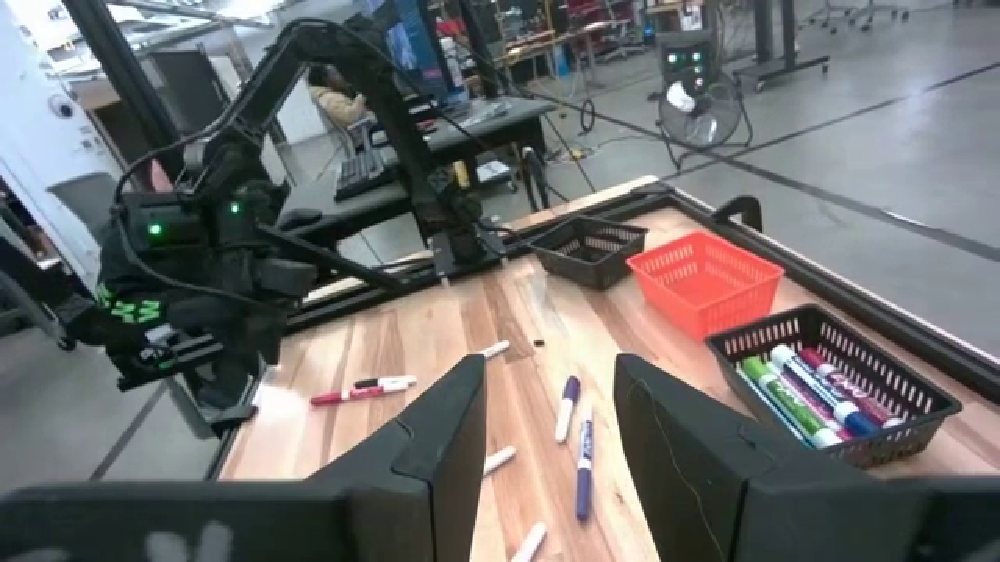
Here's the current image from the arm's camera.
Work out where to send the fingers, relative to themselves, to reach the green marker at (807, 422).
Answer:
right 0.231 meters, down 0.186 meters, forward 0.238 meters
Would the blue marker at (585, 462) remain out ahead of the end effector after it moves 0.1 meters forward? Yes or no?
Answer:
yes
Which way should the end effector shift to line up with the blue marker at (585, 462), left or right?
Answer:
right
For the gripper to line up with the blue marker at (585, 462), what vertical move in the gripper's frame is needed?
Answer:
down 0.250 meters
